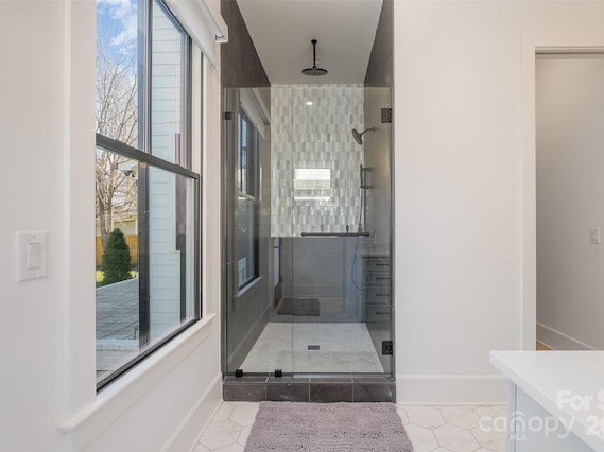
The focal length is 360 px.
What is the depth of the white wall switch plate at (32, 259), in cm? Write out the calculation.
Edge pixels: (32, 231), (32, 280)
Physical span ≈ 11.2 cm
Apparent span = 280 − 231 = 49 px
Distance from the camera = focal length × physical span ÷ apparent span = 360 × 11.2 ÷ 49 = 82.3 cm
